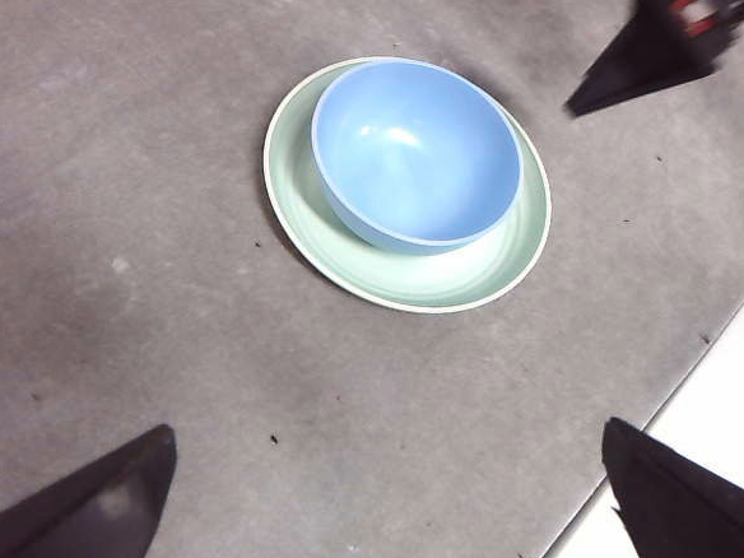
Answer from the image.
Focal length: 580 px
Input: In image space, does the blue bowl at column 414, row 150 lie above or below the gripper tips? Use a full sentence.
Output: In the photo, the blue bowl at column 414, row 150 is above the gripper tips.
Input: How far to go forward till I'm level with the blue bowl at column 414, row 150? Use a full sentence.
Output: Looking down the gripper's axis, the fingertips are behind the blue bowl at column 414, row 150 by 13 inches.
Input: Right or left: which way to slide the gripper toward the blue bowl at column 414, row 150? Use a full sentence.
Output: In the photo, the blue bowl at column 414, row 150 is found to the right of the gripper.
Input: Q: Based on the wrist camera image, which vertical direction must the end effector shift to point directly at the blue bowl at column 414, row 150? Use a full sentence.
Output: The gripper, to aim squarely at the blue bowl at column 414, row 150, must move in the image up.
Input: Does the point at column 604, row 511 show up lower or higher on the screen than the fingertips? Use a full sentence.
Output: The point at column 604, row 511 is lower in the photo.
